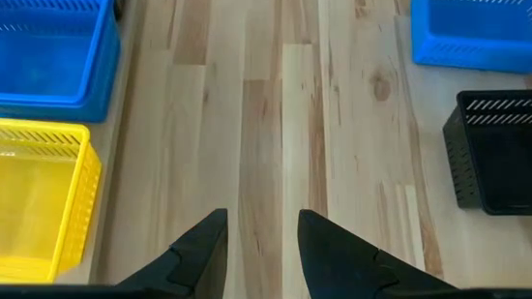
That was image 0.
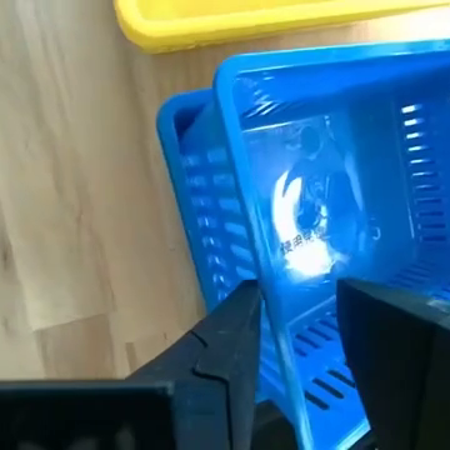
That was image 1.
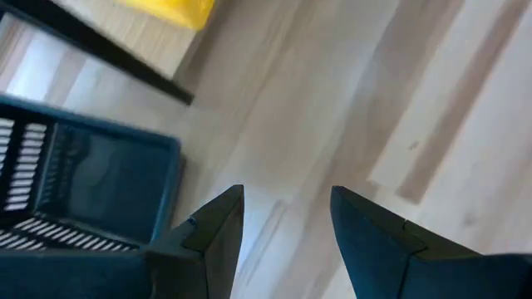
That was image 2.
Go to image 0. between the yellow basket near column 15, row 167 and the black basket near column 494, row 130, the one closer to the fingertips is the yellow basket.
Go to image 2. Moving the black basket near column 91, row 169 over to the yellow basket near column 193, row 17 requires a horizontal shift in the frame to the right.
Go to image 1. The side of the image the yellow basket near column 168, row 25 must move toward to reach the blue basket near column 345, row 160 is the right.
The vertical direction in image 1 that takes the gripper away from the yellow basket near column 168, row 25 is down.
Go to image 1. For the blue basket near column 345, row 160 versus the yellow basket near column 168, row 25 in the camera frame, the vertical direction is down.
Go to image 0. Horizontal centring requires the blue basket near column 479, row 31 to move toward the left.
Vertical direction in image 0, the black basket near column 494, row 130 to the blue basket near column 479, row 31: up.
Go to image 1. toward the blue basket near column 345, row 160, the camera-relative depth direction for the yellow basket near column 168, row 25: farther
